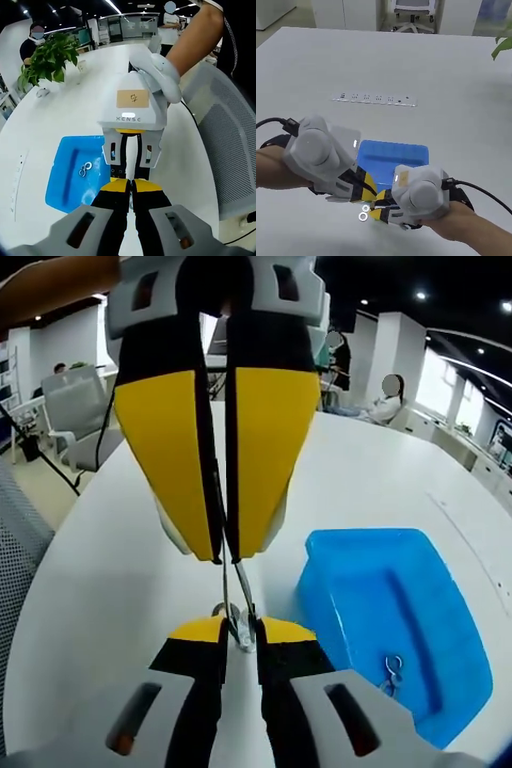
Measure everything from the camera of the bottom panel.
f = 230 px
As seen in the photo, which lies farther from the camera: the container at pixel 403,620 or point 341,391?
point 341,391
Does point 240,698 or point 419,414 sit farther from the camera?
point 419,414
Need depth of point 108,515 from the camera.
around 205 millimetres
